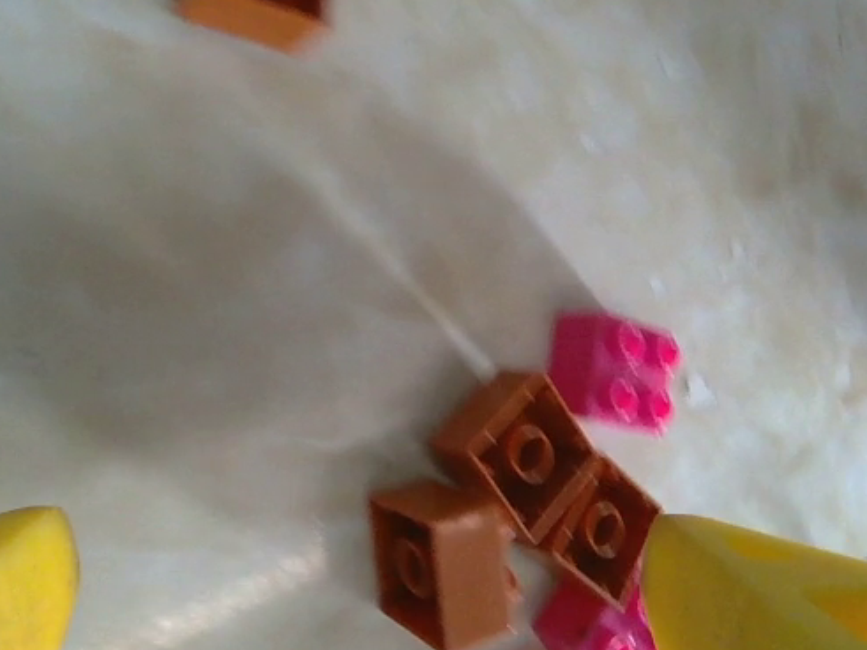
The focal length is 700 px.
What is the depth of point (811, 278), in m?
0.281
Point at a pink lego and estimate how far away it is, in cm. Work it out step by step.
Position in the image: (615, 366)
Edge pixels: (551, 354), (668, 383)
Size in pixels = √((668 - 551)² + (383 - 354)²) = 121 px
Actual size ≈ 3.5 cm
Distance = focal length · actual size / size in pixels = 700 · 3.5 / 121 = 20.2 cm
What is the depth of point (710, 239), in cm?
25.2
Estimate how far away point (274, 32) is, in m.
0.164
